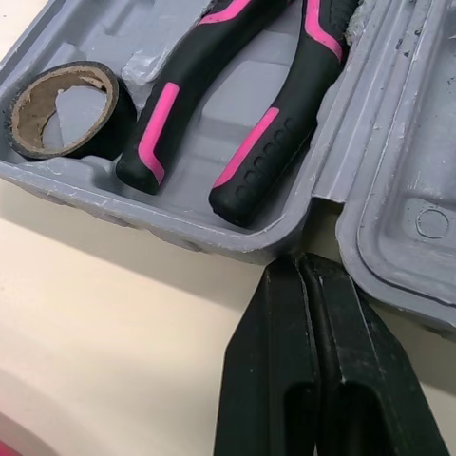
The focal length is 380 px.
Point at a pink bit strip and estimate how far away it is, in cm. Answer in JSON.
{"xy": [272, 113], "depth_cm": 10.0}
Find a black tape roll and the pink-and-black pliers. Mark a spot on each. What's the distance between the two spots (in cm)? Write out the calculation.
Black tape roll: pixel (33, 104), depth ≈ 12.8 cm
Pink-and-black pliers: pixel (234, 21), depth ≈ 12.0 cm
Offset in the image plane ≈ 7.4 cm
Depth offset = 12.8 - 12.0 = 0.8 cm
Straight-line distance = sqrt(offset in the image plane^2 + depth offset^2) = sqrt(7.4^2 + 0.8^2) = 7.4 cm
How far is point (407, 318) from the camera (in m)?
0.09
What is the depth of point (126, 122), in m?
0.12
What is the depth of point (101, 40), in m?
0.15
